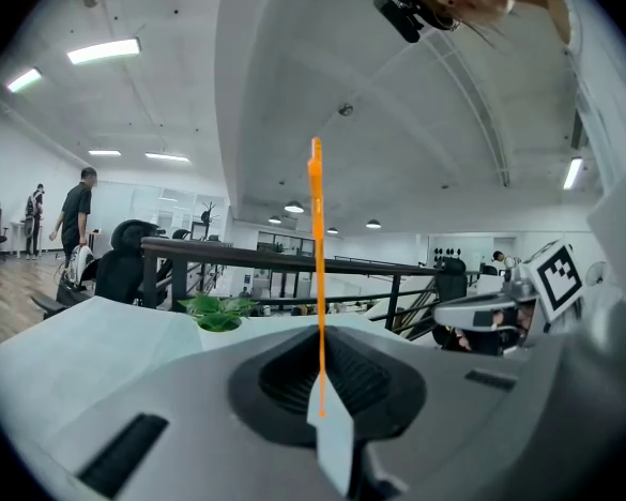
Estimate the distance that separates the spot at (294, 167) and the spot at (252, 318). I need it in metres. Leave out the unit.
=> 4.28
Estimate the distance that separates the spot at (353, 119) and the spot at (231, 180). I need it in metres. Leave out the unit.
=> 2.38
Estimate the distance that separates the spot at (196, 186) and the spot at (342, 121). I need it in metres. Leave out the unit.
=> 4.21
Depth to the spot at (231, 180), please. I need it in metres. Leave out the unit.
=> 2.58
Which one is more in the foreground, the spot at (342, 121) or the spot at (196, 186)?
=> spot at (342, 121)
